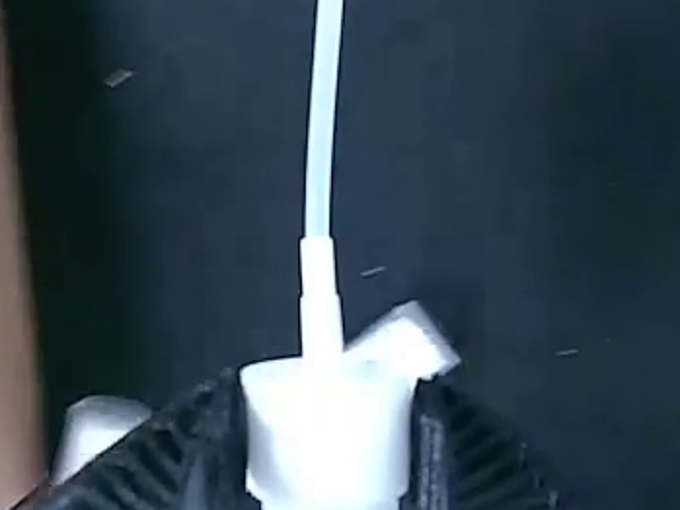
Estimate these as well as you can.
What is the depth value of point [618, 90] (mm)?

about 184 mm

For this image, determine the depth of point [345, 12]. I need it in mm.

about 191 mm

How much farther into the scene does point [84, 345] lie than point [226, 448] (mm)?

about 87 mm

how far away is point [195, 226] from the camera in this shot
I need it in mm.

about 203 mm

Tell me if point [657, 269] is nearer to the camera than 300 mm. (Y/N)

Y

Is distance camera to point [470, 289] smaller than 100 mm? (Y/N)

N

